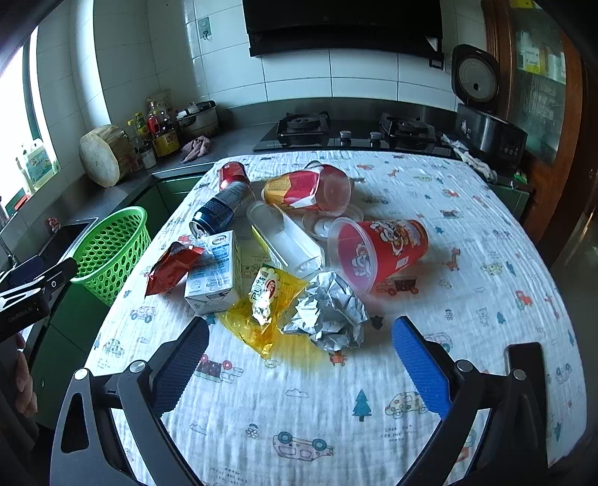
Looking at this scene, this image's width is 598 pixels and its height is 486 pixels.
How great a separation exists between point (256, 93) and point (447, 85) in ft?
3.234

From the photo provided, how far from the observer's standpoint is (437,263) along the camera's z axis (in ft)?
0.949

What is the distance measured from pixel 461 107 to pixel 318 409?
106.8 cm

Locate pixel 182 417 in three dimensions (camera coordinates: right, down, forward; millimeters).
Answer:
(-123, 173, 176)

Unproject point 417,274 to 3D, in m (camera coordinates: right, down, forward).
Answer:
(0.160, 0.027, 0.280)

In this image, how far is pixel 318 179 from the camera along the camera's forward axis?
0.277 m

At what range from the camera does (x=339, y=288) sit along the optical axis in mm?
231

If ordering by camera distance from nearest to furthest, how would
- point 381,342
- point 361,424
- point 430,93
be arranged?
1. point 361,424
2. point 381,342
3. point 430,93

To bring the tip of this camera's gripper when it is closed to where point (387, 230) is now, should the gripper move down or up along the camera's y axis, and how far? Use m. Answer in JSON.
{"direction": "up", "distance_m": 0.063}

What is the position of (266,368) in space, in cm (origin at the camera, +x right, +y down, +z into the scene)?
(-3.3, 11.8, 21.8)

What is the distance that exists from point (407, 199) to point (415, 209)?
0.032 meters

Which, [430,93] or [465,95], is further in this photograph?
[430,93]

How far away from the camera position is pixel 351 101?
910 millimetres

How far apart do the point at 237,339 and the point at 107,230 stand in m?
0.574

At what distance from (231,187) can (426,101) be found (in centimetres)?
110.4

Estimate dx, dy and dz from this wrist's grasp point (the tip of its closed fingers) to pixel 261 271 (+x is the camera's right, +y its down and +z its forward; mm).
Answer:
(-39, -19, 104)

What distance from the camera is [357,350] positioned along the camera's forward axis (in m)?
0.221

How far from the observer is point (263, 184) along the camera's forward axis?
0.500 meters

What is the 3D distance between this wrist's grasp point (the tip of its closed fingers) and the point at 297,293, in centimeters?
11.1

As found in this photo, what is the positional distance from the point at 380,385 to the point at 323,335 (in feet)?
0.262

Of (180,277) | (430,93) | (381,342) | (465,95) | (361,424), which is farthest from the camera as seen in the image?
(430,93)

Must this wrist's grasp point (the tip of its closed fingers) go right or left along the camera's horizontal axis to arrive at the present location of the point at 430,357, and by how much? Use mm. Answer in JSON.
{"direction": "right", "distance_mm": 49}

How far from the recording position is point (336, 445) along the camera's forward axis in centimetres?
15.3

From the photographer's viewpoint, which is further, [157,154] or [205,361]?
[157,154]

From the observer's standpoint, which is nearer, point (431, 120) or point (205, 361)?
point (205, 361)

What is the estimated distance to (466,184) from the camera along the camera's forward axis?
444 mm

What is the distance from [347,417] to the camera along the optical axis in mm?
172
